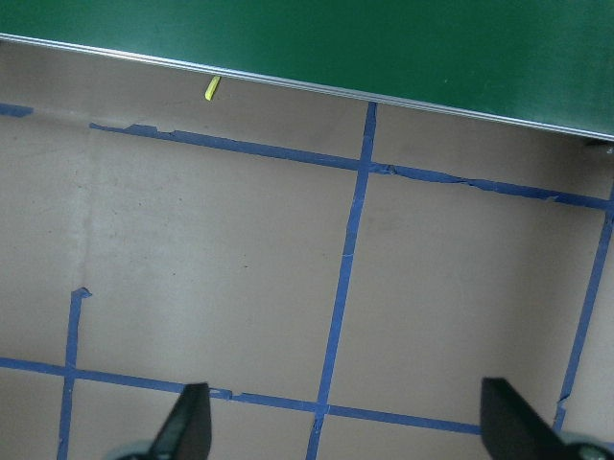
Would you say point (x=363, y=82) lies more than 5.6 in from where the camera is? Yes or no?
Yes.
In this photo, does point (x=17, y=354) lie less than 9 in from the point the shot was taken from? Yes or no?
No.
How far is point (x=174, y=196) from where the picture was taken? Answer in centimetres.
Roughly 41.8 cm.
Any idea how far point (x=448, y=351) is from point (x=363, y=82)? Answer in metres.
Roughly 0.278 m.
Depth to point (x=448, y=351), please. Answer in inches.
Roughly 17.6 in.
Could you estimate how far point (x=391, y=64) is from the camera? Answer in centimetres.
Roughly 32.9 cm.
